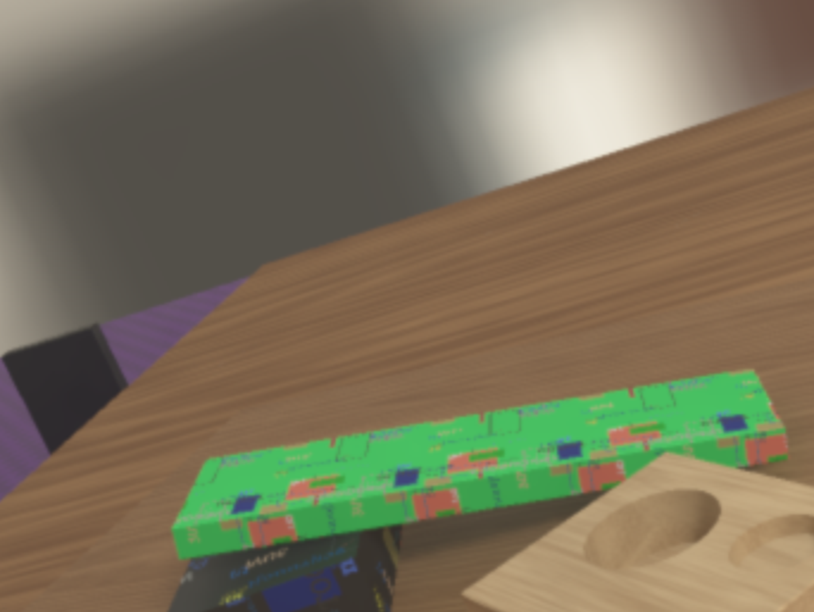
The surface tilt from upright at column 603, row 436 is 79 degrees.
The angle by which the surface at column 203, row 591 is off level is 0 degrees.
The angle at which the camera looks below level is 14 degrees.
